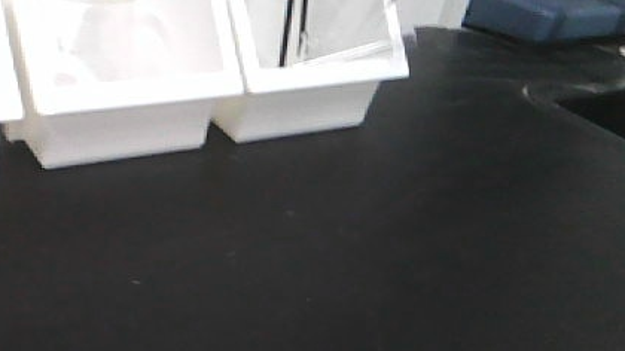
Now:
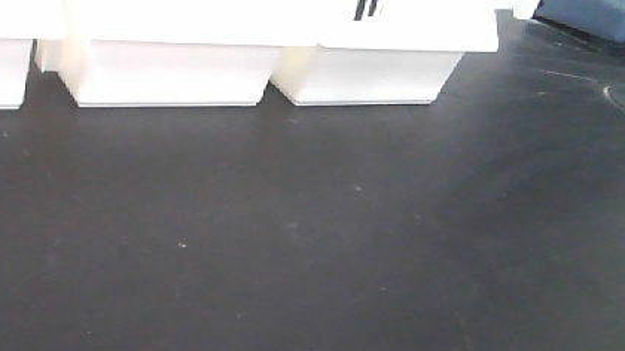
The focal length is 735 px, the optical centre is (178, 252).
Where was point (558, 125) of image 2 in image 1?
[477, 131]
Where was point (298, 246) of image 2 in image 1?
[236, 271]
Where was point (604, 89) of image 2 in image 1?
[523, 89]
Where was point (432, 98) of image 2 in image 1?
[359, 121]
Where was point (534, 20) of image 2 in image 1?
[463, 28]
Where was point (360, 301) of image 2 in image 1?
[288, 313]
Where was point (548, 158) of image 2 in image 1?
[464, 164]
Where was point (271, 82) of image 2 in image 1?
[214, 124]
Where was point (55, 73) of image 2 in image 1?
[22, 141]
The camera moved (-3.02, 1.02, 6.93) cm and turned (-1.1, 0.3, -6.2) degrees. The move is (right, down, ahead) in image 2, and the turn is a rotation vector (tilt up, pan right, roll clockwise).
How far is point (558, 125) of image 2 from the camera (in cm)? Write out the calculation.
In image 1: (477, 131)
Lens distortion: small
Corrected for the turn = (477, 131) rotated by (1.1, -0.3, 6.2) degrees = (485, 150)
Disparity in x = 485 - 558 = -73 px
Pixels from centre = 485 - 178 = 307 px
Depth = (focal length × move right - pixels from centre × move ahead) / disparity = (735 × (-3.02) - 307 × 6.93) / (-73) = (-2219.7 - 2127.51) / (-73) = -4347.21 / (-73) = 59.6 cm
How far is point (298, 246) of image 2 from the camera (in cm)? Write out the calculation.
In image 1: (236, 271)
Lens distortion: small
Corrected for the turn = (236, 271) rotated by (1.1, -0.3, 6.2) degrees = (230, 263)
Disparity in x = 230 - 298 = -68 px
Pixels from centre = 230 - 178 = 52 px
Depth = (focal length × move right - pixels from centre × move ahead) / disparity = (735 × (-3.02) - 52 × 6.93) / (-68) = (-2219.7 - 360.36) / (-68) = -2580.06 / (-68) = 37.9 cm
